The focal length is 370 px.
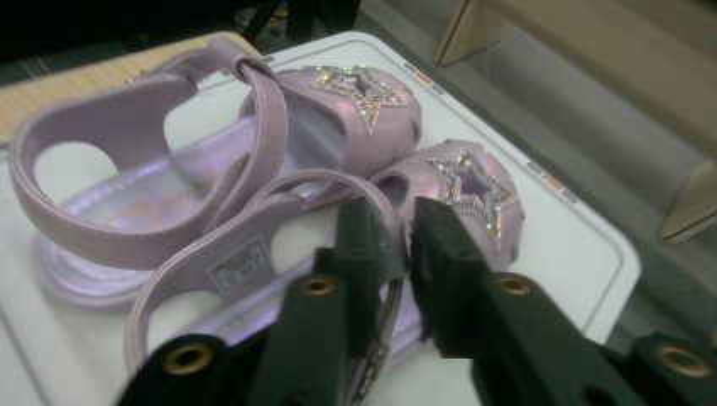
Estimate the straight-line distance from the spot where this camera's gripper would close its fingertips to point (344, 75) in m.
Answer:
0.088

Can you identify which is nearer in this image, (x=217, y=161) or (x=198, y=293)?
(x=198, y=293)

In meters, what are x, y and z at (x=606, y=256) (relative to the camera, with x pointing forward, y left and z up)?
(0.204, -0.139, -0.030)

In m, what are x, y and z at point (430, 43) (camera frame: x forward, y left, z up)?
(1.830, -0.362, 0.798)

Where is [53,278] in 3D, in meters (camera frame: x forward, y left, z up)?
(0.135, 0.113, -0.028)

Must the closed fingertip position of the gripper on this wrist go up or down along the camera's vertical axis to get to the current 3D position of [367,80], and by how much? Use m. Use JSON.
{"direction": "up", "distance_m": 0.065}

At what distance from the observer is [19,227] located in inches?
5.66

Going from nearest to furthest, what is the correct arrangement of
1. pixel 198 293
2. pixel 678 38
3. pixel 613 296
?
pixel 198 293 → pixel 613 296 → pixel 678 38

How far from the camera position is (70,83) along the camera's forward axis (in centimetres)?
39.5

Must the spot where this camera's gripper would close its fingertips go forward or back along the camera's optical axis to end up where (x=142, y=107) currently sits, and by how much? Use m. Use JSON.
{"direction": "forward", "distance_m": 0.019}

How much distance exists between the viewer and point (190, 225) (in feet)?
0.349

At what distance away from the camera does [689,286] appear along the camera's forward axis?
134.6 centimetres

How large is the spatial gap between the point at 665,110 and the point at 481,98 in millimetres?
681

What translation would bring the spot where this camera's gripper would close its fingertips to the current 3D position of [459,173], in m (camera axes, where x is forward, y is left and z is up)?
(0.038, -0.033, 0.019)

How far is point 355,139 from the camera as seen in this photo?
0.513 feet

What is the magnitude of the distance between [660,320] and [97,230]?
1629 millimetres

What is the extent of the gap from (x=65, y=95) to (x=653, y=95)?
1550 millimetres

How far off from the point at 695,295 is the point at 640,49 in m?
0.901

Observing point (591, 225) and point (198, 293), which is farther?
point (591, 225)

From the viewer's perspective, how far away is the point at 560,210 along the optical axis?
216 mm

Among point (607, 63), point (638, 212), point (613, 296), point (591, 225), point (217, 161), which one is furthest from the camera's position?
point (638, 212)

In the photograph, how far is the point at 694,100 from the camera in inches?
44.69

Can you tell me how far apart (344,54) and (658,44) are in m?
1.363

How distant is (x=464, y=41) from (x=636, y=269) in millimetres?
1742

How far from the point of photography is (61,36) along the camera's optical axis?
1.069 m

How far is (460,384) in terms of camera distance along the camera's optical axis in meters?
0.148

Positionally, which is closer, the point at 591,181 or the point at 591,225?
the point at 591,225
